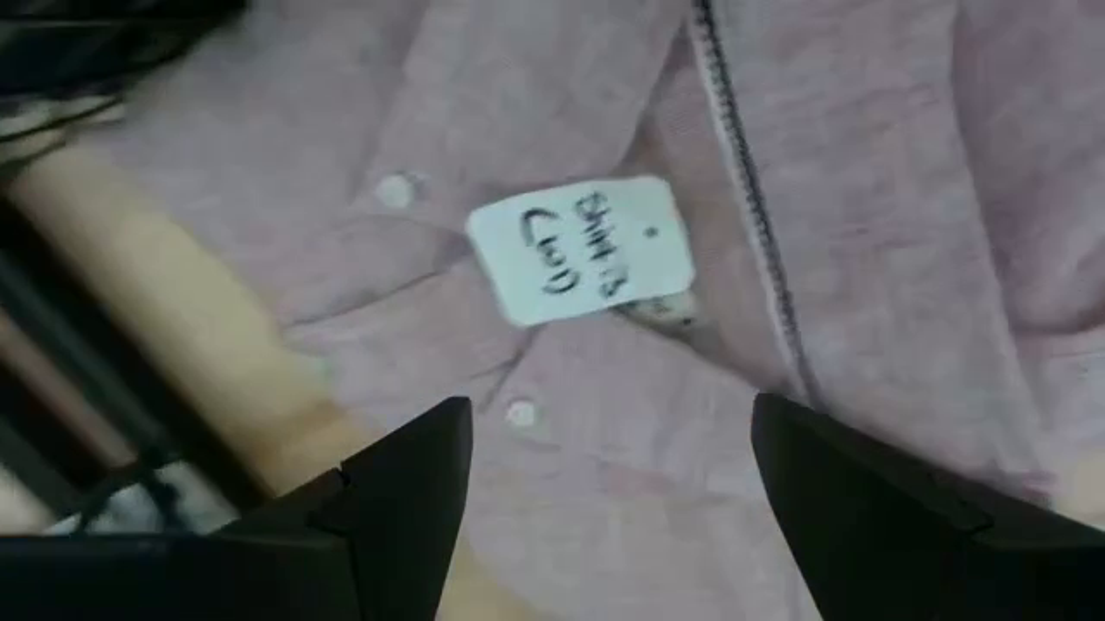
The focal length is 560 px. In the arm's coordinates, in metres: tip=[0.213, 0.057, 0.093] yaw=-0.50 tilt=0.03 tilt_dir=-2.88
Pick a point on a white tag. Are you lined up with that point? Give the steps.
White tag: pixel (580, 242)
Spot straight below the gripper: (599, 333)
Gap right in the image ≈ -0.005 m
Gap up in the image ≈ 0.026 m
Image right, in the arm's axes = (cos(yaw), sin(yaw)) = (cos(-0.50), sin(-0.50)) = (0.878, -0.479)
Image up, in the arm's axes = (-sin(yaw), cos(yaw)) = (0.479, 0.878)
Move = gap right × image right + gap up × image up = -0.005 × (0.878, -0.479) + 0.026 × (0.479, 0.878) = (0.008, 0.025) m
Goal = tip + move = (0.213, 0.057) + (0.008, 0.025) = (0.221, 0.082) m
Distance to move = √(0.008² + 0.025²) = 0.026 m
Lined up (within 0.02 m)? 0.026 ≥ 0.02, so no
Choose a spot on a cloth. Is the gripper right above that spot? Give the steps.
Cloth: pixel (869, 131)
Spot straight below the gripper: (599, 333)
Gap right in the image ≈ 0.054 m
Gap up in the image ≈ 0.051 m
Image right, in the arm's axes = (cos(yaw), sin(yaw)) = (cos(-0.50), sin(-0.50)) = (0.878, -0.479)
Image up, in the arm's axes = (-sin(yaw), cos(yaw)) = (0.479, 0.878)
Move = gap right × image right + gap up × image up = 0.054 × (0.878, -0.479) + 0.051 × (0.479, 0.878) = (0.072, 0.019) m
Goal = tip + move = (0.213, 0.057) + (0.072, 0.019) = (0.285, 0.076) m
Distance to move = √(0.072² + 0.019²) = 0.074 m
Lined up (within 0.02 m)? 0.074 ≥ 0.02, so no
